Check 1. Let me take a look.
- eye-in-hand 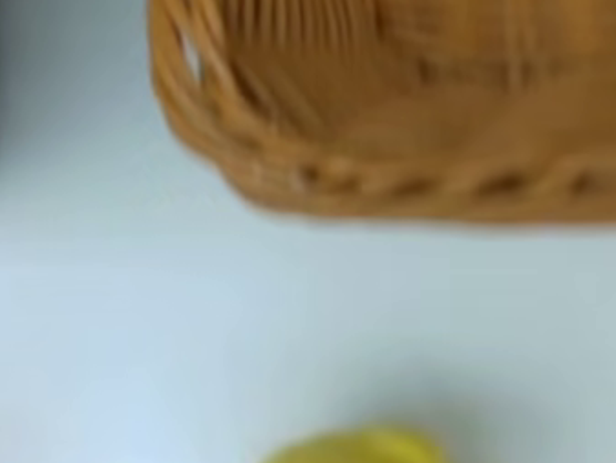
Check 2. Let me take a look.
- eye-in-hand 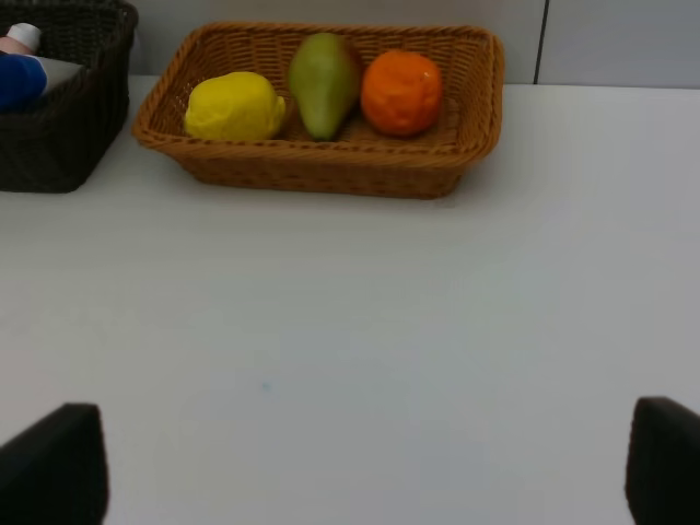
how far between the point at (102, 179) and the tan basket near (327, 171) Approximately 23 centimetres.
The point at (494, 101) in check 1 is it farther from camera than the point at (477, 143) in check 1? Yes.
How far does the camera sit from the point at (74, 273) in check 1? Estimated at 27 centimetres.
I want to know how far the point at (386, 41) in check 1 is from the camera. 24 centimetres or so.
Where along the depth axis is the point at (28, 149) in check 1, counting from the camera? Its depth is about 28 centimetres.
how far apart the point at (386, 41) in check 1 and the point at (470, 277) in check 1 Roughly 6 centimetres.
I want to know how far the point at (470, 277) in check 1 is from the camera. The point at (470, 277) in check 1 sits about 25 centimetres away.
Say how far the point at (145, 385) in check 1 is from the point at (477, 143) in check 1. Roughly 11 centimetres in a straight line.
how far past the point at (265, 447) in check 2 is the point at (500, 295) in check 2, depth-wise The point at (500, 295) in check 2 sits 7 centimetres further back.
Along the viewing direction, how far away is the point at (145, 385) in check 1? Depth: 26 centimetres.
